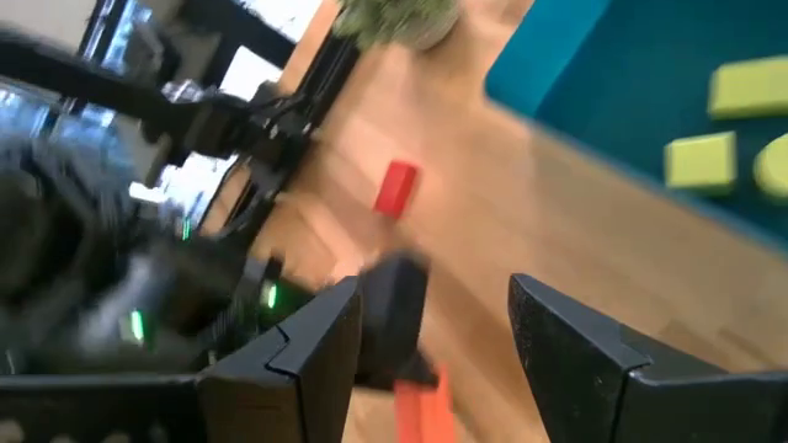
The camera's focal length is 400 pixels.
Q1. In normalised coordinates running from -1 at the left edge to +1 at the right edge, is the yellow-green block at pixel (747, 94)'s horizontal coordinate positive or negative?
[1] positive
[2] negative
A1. 1

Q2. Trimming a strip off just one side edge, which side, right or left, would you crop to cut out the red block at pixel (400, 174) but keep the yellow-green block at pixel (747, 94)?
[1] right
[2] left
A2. 2

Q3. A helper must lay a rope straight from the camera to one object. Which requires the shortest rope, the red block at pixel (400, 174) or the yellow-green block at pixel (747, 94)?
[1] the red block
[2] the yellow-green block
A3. 2

